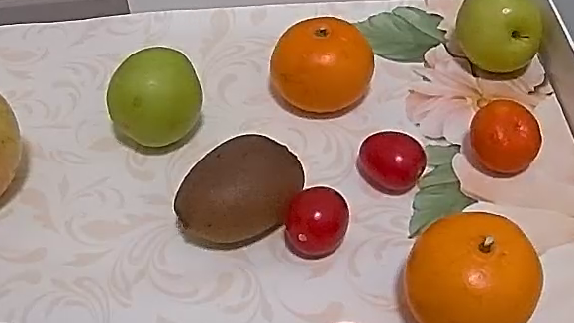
If you cropped rows off the top of the photo one at a time, which of the kiwi or the green apple would disappear first? Answer: the green apple
Where should a highlight box go to cover the green apple, left or right? Answer: left
Hit the green apple from its left side, as seen in the image: would it move toward the picture's middle? Answer: yes
